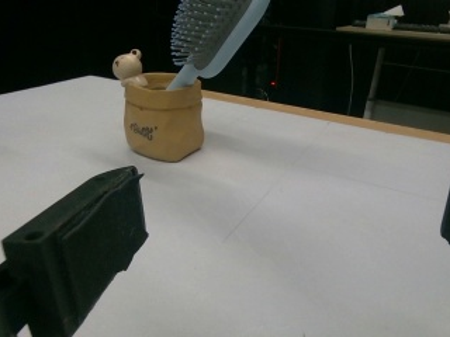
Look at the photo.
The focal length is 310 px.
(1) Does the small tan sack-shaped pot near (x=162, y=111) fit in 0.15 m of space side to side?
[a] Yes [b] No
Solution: a
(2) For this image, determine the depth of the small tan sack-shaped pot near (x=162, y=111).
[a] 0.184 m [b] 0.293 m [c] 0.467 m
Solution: b
